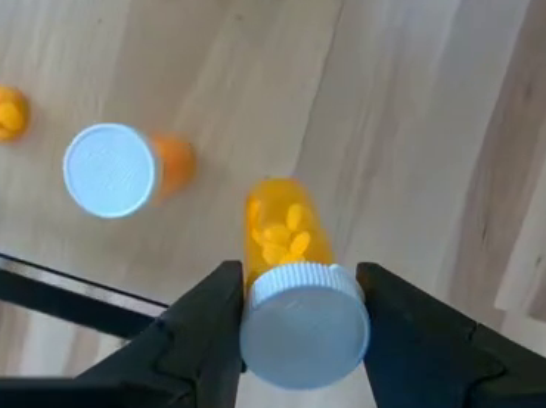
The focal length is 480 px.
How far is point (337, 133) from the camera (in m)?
0.330
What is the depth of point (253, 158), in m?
0.189
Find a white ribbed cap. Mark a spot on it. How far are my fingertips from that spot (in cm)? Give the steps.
Where the fingertips would meet: at (308, 286), depth ≈ 11.0 cm
White ribbed cap: at (111, 161), depth ≈ 13.2 cm
Forward = object depth − fingertip depth = 13.2 − 11.0 = 2.2 cm
Right of the fingertips ≈ -5.2 cm
Down from the fingertips ≈ -3.1 cm
Straight-line distance = √(forward² + right² + down²) = √(2.2² + (-5.2)² + (-3.1)²) = 6.4 cm
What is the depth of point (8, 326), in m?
0.368
